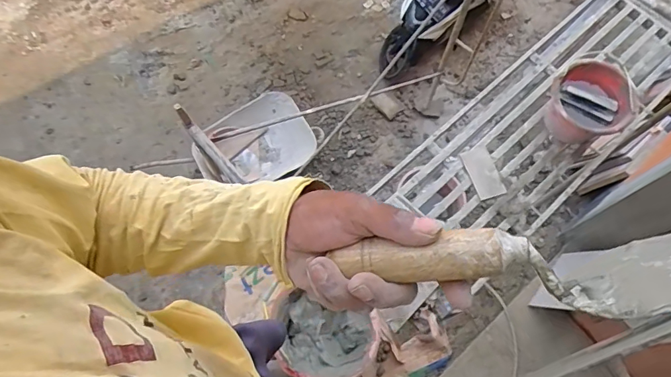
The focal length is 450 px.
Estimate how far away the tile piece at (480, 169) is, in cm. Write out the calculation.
Opposite edges: (471, 148), (494, 197)
True size: about 19.3 cm
Size in the image = sqrt((494 - 471)^2 + (197 - 148)^2) = 54 px
Distance = focal length * true size / size in the image = 450 * 19.3 / 54 = 160.8 cm
